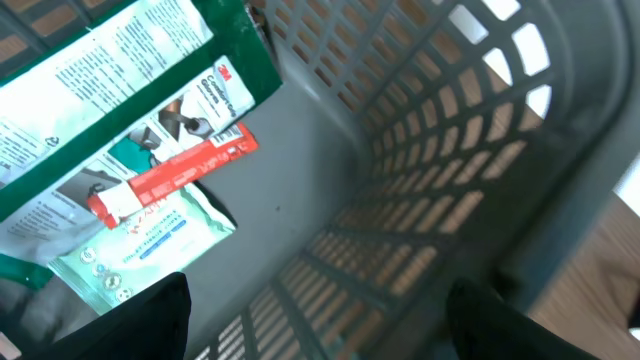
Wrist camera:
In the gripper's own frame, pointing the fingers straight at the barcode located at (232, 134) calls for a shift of 9.2 cm to the left and 3.2 cm down.
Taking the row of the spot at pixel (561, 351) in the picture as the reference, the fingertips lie above it.
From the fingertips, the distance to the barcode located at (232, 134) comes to 26.8 cm.
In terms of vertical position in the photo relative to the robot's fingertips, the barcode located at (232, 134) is further up.
